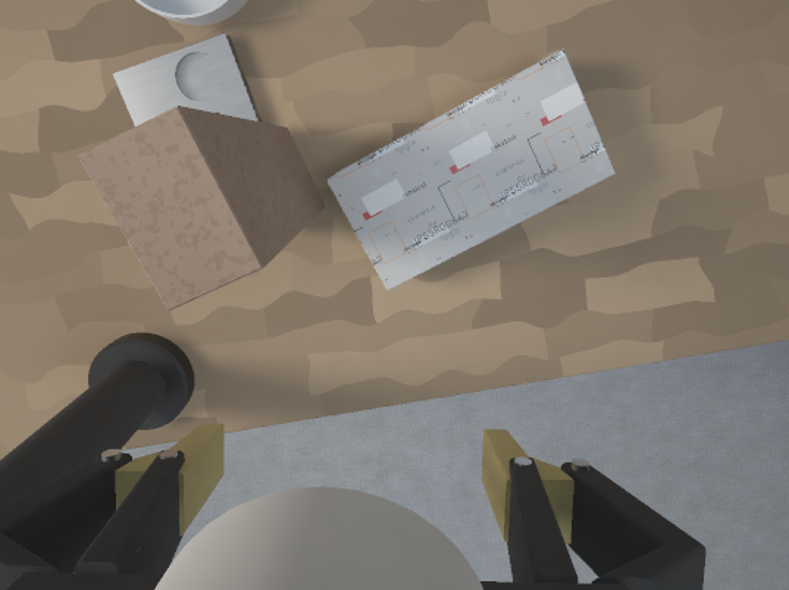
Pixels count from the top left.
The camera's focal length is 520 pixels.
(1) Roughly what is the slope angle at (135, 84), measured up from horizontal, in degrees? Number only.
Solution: 0
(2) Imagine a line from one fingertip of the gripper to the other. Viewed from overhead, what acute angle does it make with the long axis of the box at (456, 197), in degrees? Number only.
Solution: 29
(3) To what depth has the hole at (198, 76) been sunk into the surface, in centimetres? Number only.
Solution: 0.5
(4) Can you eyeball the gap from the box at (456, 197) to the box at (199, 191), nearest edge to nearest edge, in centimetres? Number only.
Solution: 1.7
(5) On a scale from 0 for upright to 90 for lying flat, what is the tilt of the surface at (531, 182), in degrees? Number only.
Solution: 90
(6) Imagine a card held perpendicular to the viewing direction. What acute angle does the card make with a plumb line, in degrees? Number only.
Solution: 74
